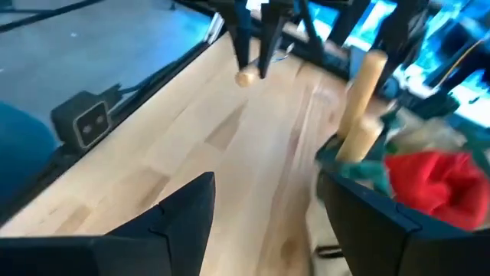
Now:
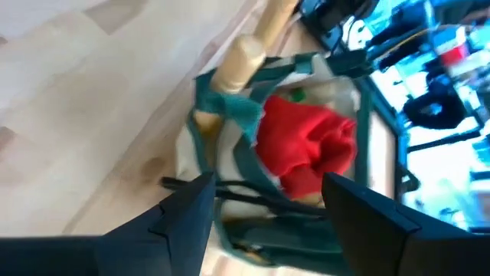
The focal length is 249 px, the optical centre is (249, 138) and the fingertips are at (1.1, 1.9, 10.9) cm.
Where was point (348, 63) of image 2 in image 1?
[430, 107]
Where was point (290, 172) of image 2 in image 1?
[434, 215]
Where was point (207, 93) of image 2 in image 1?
[342, 165]
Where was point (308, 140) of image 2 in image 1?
[433, 182]
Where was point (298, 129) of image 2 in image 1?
[419, 174]
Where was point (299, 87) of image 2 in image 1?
[389, 141]
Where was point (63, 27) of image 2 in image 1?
[196, 157]
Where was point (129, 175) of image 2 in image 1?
[273, 261]
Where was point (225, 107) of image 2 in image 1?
[361, 172]
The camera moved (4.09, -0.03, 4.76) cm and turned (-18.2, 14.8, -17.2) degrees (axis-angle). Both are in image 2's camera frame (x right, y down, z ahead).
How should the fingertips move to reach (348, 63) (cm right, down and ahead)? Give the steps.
In image 1: (430, 107)
Lens distortion: small, but the shift is too small to rely on once the turn is undone
Depth by eye ≈ 23.7 cm
Right of the camera = (x - centre x) * depth / focal length = (348 - 249) * 23.7 / 249 = 9.4 cm
Down from the camera = (y - centre y) * depth / focal length = (63 - 138) * 23.7 / 249 = -7.1 cm
From the fingertips = (right, down, depth) - fingertips = (9.4, -7.1, 23.7) - (1.1, 1.9, 10.9) = (8.3, -9.0, 12.8) cm
Would closing now pinch that exact spot? no
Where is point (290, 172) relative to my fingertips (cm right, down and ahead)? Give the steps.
In image 1: (434, 215)
Lens distortion: small
Corrected for the turn = (434, 215) rotated by (18.2, -14.8, 17.2) degrees = (327, 163)
Disparity in x = 327 - 290 = 37 px
Pixels from centre = 327 - 249 = 78 px
Depth = (focal length * move right - pixels from centre * move ahead) / disparity = (249 * 4.09 - 78 * 4.76) / 37 = (1018.41 - 371.28) / 37 = 647.13 / 37 = 17.5 cm
Right of the camera = (x - centre x) * depth / focal length = (290 - 249) * 17.5 / 249 = 2.9 cm
Down from the camera = (y - centre y) * depth / focal length = (172 - 138) * 17.5 / 249 = 2.4 cm
From the fingertips = (right, down, depth) - fingertips = (2.9, 2.4, 17.5) - (1.1, 1.9, 10.9) = (1.8, 0.5, 6.6) cm
Would closing now pinch that exact spot? no
